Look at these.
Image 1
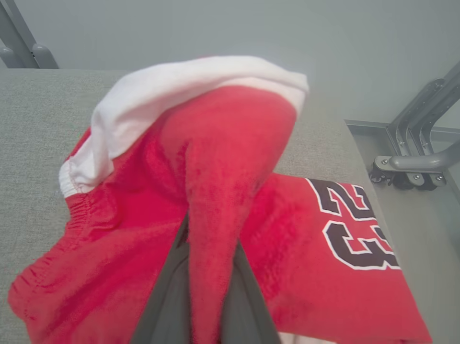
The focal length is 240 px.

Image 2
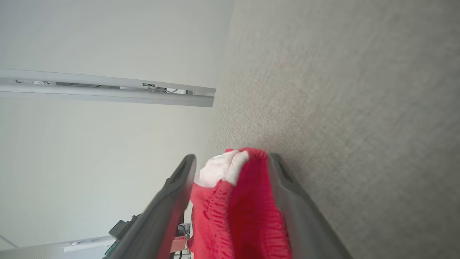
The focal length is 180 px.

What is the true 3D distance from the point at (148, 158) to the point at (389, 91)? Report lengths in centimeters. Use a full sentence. The distance of the point at (148, 158) from the point at (389, 91) is about 77.9 cm.
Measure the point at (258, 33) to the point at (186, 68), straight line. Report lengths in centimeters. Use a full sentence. The distance of the point at (258, 33) from the point at (186, 68) is about 43.3 cm.
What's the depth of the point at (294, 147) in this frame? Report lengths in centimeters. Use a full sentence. Seen from the camera, the point at (294, 147) lies at a depth of 11.0 cm.
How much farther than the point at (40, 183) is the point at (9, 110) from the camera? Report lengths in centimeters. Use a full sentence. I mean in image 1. The depth of the point at (9, 110) exceeds that of the point at (40, 183) by 6.4 cm.
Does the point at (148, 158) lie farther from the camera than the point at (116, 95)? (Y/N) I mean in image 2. Y
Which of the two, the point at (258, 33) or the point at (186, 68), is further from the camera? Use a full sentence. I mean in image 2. In terms of distance to the camera, between the point at (258, 33) and the point at (186, 68) the larger belongs to the point at (186, 68).
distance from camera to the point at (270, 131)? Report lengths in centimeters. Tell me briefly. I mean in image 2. The scene depth at the point at (270, 131) is 13.6 cm.
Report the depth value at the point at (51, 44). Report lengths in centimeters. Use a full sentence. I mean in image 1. The point at (51, 44) lies at roughly 50.1 cm from the camera.
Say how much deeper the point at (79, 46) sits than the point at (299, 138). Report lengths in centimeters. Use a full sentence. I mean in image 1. Seen from the camera, the point at (79, 46) lies further off than the point at (299, 138) by about 24.8 cm.
